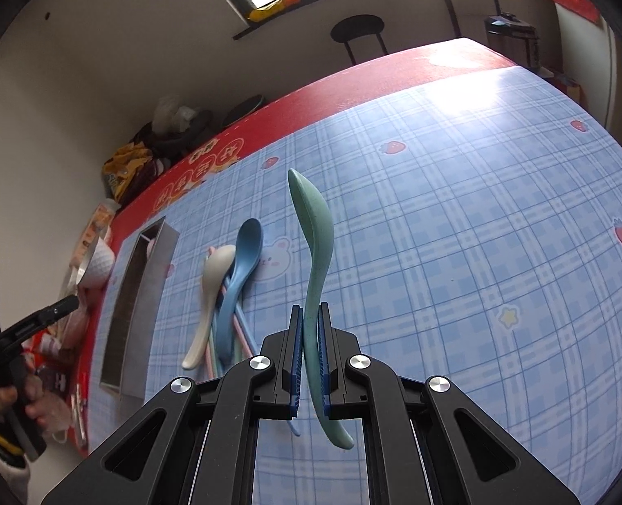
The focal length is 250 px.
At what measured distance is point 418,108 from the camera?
0.886 ft

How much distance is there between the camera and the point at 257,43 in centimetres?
83.9

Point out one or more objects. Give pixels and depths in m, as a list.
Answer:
- blue checked cloth [456,211]: 0.184 m
- green spoon [313,244]: 0.120 m

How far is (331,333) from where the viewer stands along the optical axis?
0.094 metres

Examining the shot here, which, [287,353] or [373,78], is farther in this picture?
[373,78]

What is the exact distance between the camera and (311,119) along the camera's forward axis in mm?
369

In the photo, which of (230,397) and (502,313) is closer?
(230,397)

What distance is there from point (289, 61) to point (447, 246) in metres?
1.184

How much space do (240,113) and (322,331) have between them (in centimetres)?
116.4

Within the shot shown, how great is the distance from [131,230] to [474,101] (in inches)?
30.18

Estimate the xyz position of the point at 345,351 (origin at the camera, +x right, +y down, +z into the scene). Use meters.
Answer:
(0.012, 0.035, 0.085)

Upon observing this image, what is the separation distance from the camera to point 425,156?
0.227 m

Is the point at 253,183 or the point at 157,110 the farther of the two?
the point at 157,110

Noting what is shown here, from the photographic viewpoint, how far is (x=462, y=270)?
0.526 ft

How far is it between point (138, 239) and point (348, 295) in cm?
38.9

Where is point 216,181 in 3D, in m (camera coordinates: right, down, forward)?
(-0.164, -0.125, 0.409)

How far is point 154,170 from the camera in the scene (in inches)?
32.54

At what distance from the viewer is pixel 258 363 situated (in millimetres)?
75
